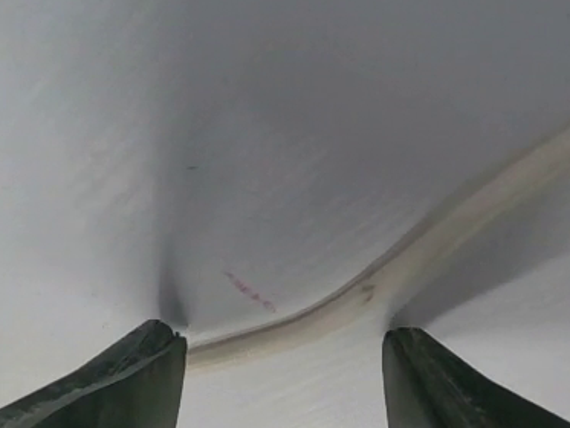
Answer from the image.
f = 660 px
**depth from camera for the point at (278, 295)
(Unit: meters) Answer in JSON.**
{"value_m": 0.148}

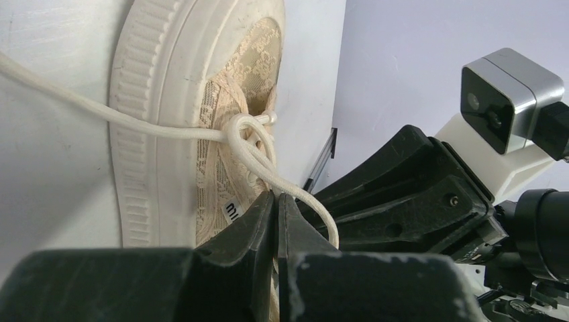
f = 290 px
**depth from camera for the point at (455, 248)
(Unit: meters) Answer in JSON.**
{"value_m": 0.167}

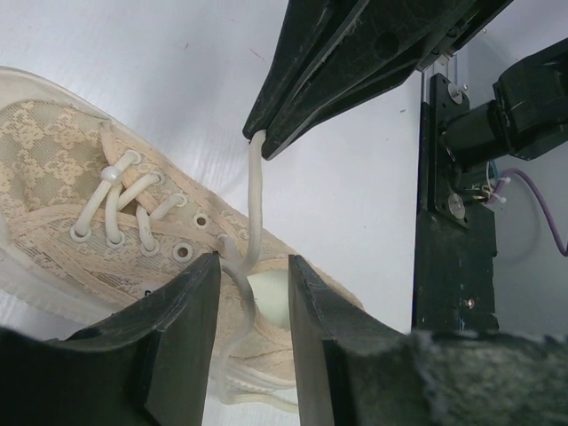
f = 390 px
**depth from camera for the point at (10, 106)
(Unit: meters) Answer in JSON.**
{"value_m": 0.166}

